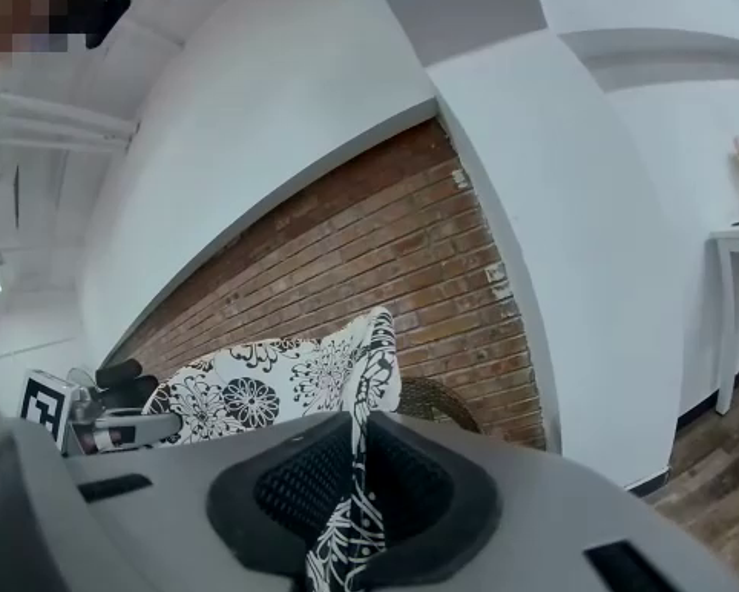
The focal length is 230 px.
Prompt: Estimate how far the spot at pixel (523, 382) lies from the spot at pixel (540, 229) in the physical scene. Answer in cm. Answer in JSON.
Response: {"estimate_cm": 51.1}

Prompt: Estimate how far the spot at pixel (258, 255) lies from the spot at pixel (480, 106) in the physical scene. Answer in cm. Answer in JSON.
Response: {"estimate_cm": 95.8}

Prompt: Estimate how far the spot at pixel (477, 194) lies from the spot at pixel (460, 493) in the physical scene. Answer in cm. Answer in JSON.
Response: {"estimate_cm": 75.6}

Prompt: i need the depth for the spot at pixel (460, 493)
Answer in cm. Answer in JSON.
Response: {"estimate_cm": 4.7}

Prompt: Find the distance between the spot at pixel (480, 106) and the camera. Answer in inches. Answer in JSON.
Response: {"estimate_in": 17.5}

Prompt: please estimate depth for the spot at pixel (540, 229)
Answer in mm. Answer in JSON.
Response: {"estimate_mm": 445}

